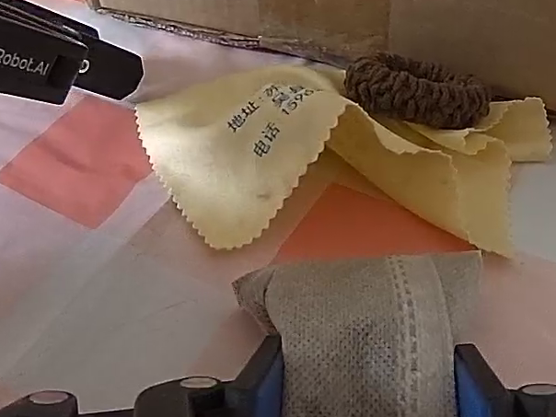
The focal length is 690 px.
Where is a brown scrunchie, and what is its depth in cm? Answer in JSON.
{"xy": [419, 94], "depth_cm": 21.5}
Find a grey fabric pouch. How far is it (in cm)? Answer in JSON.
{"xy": [364, 331], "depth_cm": 14.4}
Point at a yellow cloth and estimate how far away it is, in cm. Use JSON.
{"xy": [285, 156], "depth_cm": 19.6}
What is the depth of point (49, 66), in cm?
16.4
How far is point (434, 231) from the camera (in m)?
0.210
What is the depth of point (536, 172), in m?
0.232
